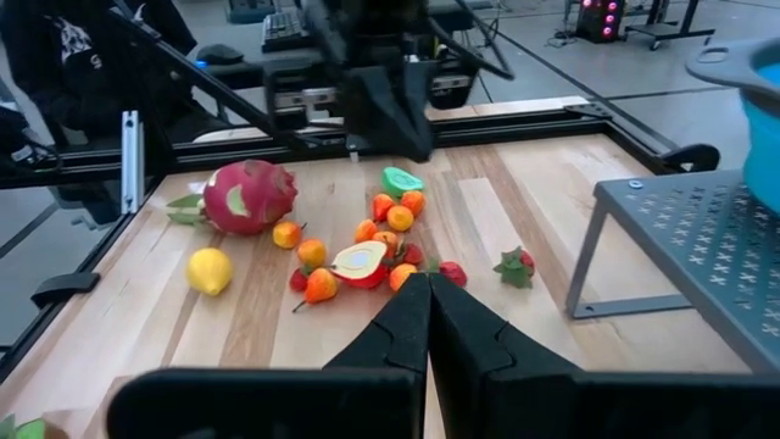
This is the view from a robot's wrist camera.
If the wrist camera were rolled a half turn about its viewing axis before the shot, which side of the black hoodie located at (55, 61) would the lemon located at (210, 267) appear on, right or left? Left
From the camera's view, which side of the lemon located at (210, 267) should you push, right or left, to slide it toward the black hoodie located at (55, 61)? Right
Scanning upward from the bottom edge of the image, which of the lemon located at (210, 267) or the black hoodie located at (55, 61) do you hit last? The black hoodie
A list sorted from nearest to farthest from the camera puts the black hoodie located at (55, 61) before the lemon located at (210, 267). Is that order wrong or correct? Wrong
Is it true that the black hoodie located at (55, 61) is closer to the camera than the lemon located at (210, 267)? No
